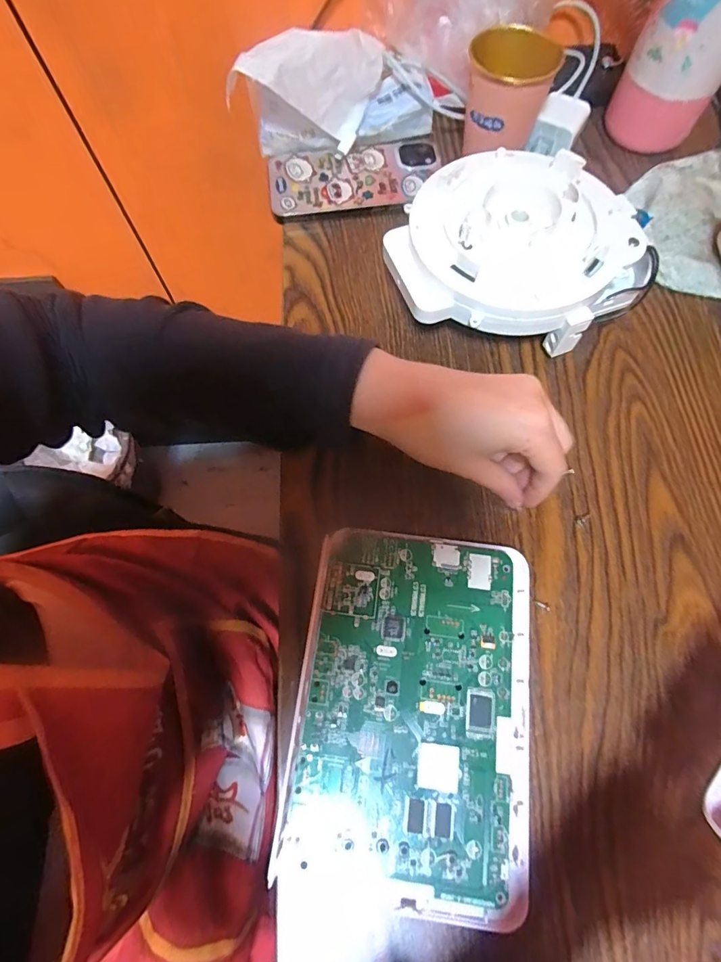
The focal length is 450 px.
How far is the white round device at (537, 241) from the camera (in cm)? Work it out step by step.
Endpoints: (383, 256), (658, 256)
True size ≈ 18.8 cm
Size in the image = 658 − 383 = 275 px
Depth = focal length × true size ÷ size in the image = 450 × 18.8 ÷ 275 = 30.8 cm
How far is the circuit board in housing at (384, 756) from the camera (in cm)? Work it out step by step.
Endpoints: (404, 534), (404, 915)
True size ≈ 20.3 cm
Size in the image = 915 − 534 = 381 px
Depth = focal length × true size ÷ size in the image = 450 × 20.3 ÷ 381 = 24.0 cm
